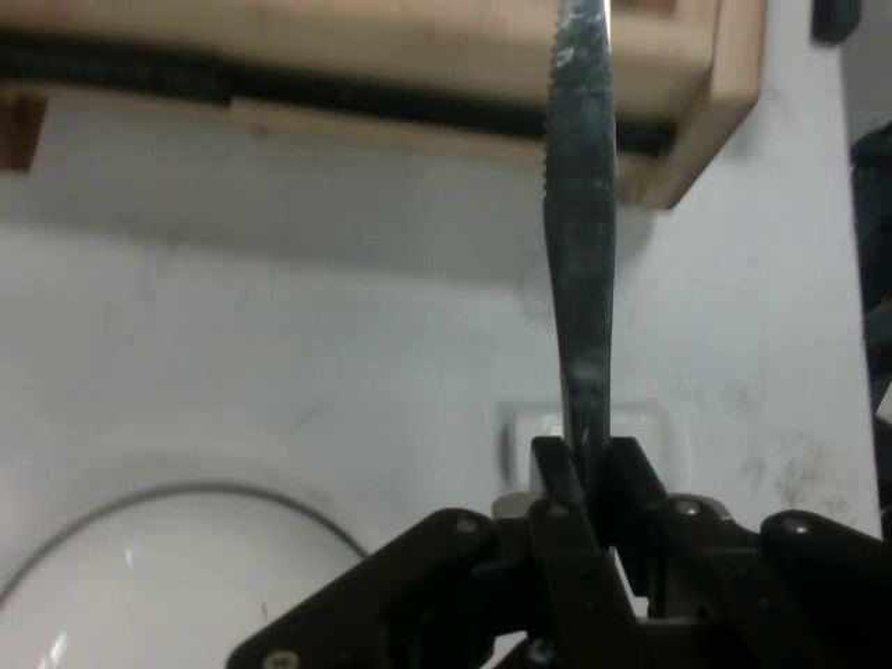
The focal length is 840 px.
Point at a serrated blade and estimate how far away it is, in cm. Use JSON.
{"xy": [580, 121], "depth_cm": 17.3}
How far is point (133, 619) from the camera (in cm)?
35.3
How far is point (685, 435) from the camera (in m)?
0.37
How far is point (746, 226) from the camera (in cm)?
40.5
